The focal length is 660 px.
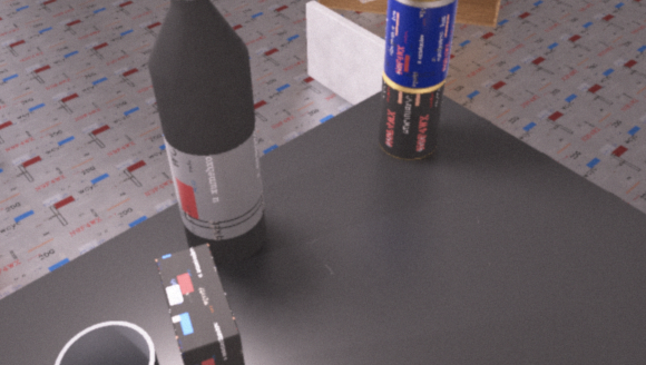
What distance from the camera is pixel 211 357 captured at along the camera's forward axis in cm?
44.2

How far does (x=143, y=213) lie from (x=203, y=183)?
118.6cm

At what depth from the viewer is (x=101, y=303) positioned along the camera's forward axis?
2.193 ft

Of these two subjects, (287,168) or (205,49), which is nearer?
(205,49)

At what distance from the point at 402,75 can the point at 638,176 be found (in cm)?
135.9

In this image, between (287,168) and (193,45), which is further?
(287,168)

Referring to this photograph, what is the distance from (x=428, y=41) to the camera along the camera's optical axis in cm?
69.3

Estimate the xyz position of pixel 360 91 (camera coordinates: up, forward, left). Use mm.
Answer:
(278, 2008, -114)

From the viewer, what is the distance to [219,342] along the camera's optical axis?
0.434 m

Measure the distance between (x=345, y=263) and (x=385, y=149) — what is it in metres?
0.182

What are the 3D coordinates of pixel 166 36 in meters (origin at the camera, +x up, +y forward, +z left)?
(0.121, 0.538, 0.129)

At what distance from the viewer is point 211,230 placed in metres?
0.667

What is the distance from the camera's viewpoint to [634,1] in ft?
8.324

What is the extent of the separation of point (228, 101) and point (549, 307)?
37.6 cm

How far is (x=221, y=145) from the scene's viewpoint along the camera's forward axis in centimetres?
59.1

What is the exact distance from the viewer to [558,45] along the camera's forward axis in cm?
231.8
